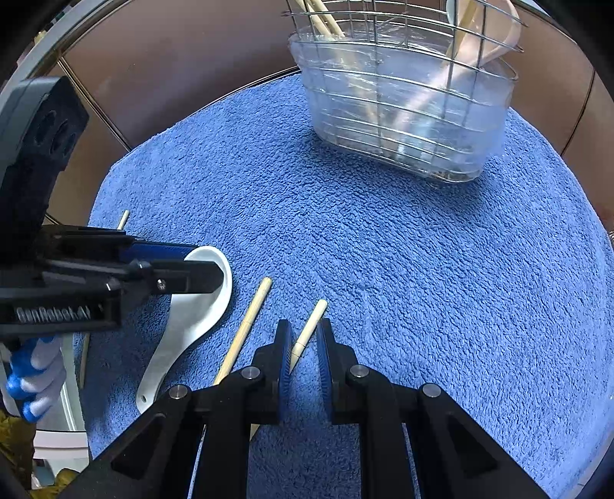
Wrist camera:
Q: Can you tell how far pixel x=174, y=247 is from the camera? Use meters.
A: 0.140 meters
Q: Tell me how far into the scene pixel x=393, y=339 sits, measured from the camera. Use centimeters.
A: 11.4 centimeters
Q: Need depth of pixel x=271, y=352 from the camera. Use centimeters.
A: 9.2 centimeters
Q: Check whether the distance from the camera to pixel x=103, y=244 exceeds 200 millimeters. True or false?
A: false
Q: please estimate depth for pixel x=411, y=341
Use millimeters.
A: 111 millimeters
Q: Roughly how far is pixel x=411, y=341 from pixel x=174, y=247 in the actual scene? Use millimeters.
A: 156 millimeters
